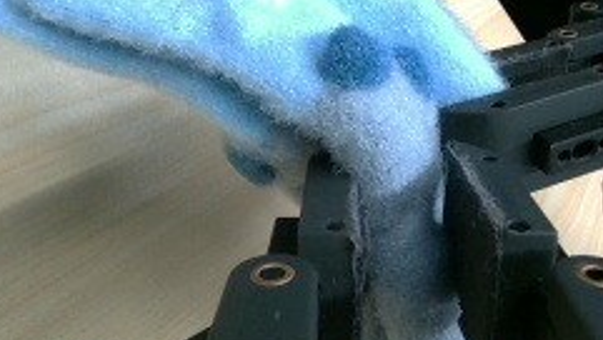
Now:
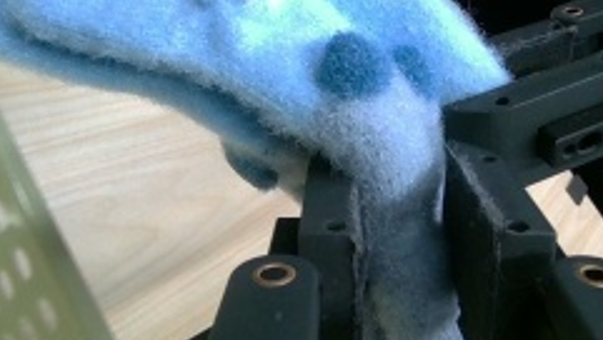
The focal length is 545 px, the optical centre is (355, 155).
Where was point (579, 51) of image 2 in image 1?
moved
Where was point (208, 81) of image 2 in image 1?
moved
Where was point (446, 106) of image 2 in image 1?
moved
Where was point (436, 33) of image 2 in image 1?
moved
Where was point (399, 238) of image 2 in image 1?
moved
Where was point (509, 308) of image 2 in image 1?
on the gripper
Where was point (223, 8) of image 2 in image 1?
moved
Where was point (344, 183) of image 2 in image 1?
on the gripper
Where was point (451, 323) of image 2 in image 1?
moved
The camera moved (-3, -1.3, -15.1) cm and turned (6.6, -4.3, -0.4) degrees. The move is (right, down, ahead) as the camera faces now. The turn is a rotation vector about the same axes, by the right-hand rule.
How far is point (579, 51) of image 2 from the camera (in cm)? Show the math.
Match in image 1: it moved, so can't triangulate
Depth by eye: about 14.3 cm
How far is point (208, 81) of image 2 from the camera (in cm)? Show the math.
Match in image 1: it moved, so can't triangulate
Depth by eye: about 8.5 cm
